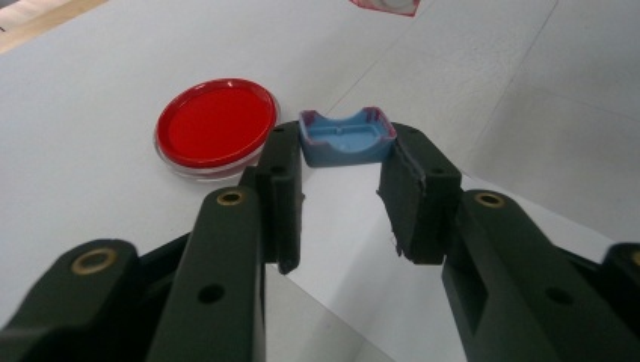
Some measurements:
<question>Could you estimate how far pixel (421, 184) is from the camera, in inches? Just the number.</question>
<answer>3.2</answer>
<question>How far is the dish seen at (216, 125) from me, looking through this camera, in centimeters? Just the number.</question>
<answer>20.2</answer>
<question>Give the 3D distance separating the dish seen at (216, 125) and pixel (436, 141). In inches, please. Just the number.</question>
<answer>5.3</answer>
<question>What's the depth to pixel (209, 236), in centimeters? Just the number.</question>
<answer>6.4</answer>
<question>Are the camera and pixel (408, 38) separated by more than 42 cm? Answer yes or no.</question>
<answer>no</answer>
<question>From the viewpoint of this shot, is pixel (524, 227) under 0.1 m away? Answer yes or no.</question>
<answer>yes</answer>
